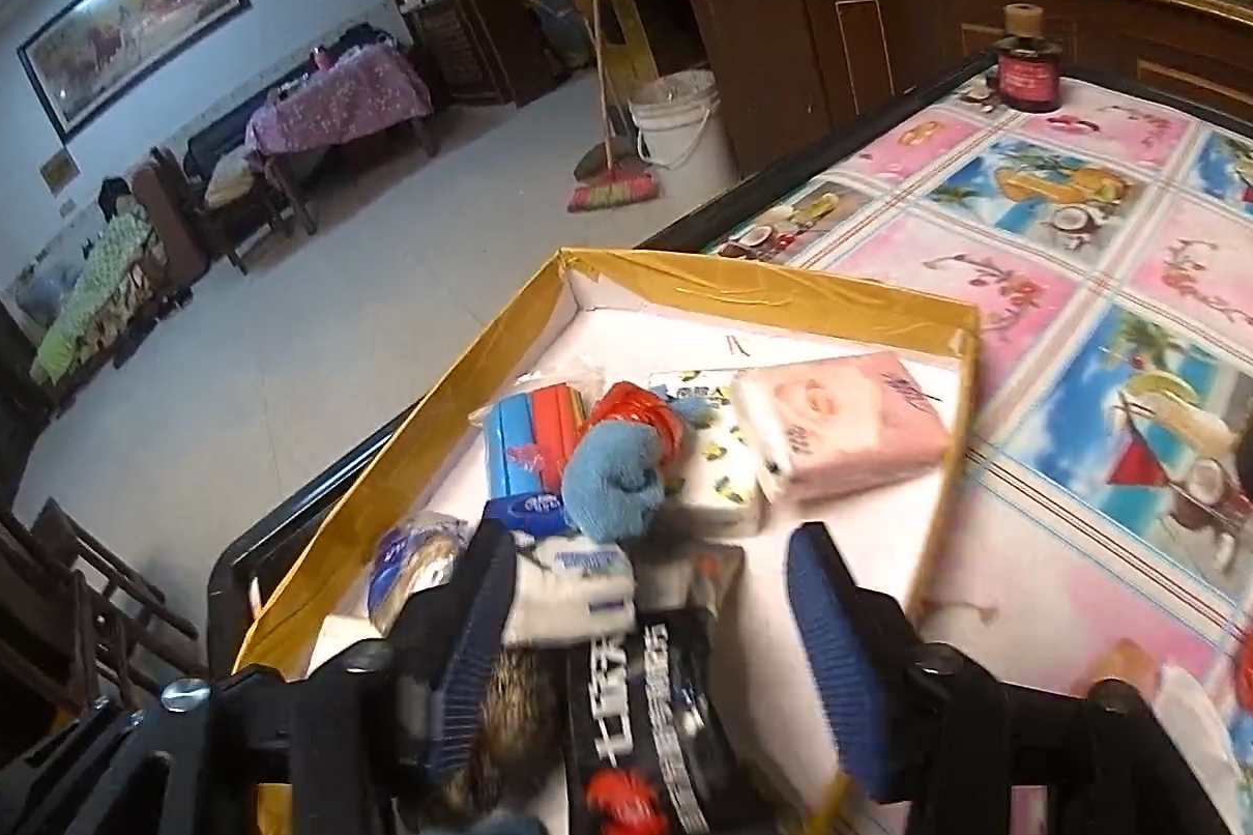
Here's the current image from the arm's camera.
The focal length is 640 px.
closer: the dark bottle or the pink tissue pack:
the pink tissue pack
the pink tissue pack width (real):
55 mm
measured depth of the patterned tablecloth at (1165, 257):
278 mm
